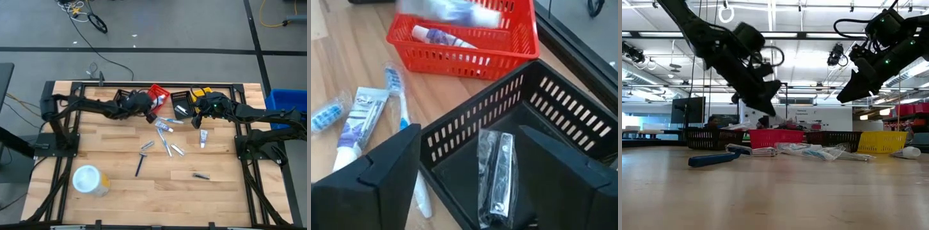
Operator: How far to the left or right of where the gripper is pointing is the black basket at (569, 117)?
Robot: About 103 mm right, I think.
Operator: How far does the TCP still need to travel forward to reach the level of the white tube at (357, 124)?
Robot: Looks like 118 mm.
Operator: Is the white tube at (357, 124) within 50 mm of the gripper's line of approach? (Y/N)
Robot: N
